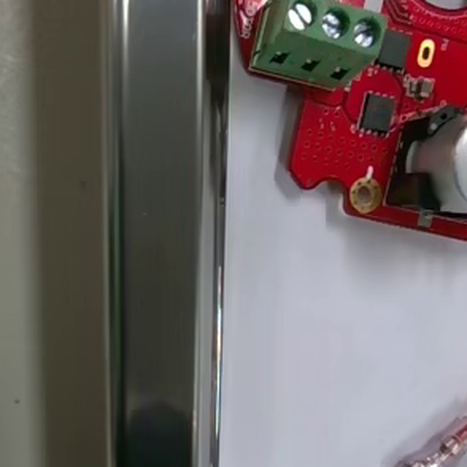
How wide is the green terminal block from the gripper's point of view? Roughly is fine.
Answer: 19 millimeters
